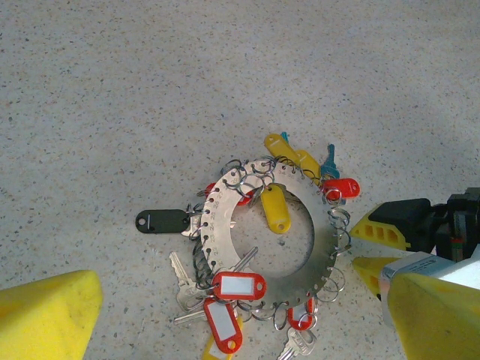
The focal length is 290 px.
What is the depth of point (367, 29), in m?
0.449
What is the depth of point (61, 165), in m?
0.275
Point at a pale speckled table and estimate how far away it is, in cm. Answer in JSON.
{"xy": [112, 90], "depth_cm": 31.9}
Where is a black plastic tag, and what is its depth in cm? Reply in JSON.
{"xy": [161, 221], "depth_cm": 26.8}
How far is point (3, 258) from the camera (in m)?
0.236
